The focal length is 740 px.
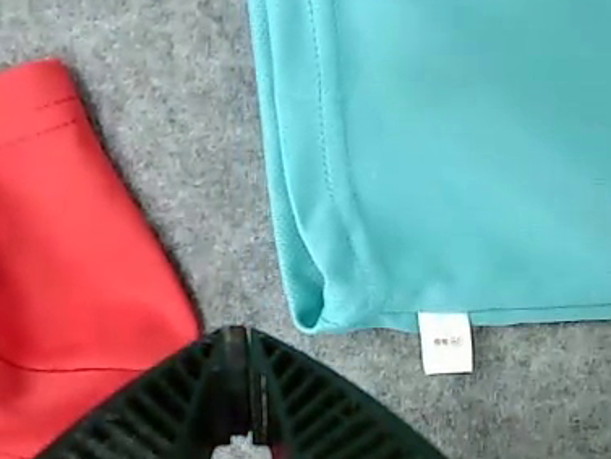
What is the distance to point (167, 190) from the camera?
21.3cm

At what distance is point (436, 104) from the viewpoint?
21.2 centimetres

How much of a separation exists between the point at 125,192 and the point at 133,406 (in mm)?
113

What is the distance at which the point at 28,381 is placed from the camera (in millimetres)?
192

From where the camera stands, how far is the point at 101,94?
0.682ft

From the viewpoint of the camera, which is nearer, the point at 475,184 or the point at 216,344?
the point at 216,344

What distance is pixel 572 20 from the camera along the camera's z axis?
0.209 m

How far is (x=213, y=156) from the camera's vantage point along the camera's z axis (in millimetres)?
212

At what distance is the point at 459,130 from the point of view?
21.3 centimetres

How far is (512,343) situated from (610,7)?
3.91 inches

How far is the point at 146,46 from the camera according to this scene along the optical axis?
20.6 cm

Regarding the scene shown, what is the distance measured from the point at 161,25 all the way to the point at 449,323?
4.71 inches

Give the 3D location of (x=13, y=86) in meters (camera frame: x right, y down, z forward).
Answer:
(-0.077, -0.038, 0.193)

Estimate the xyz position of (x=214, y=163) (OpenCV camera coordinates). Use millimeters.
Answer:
(-26, -19, 212)

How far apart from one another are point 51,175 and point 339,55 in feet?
0.286

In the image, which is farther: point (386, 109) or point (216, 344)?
point (386, 109)

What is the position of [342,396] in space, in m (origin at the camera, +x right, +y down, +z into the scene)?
(0.005, 0.024, 0.107)

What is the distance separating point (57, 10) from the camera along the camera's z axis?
204mm

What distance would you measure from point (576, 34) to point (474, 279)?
0.244 ft

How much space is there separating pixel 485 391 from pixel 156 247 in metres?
0.108
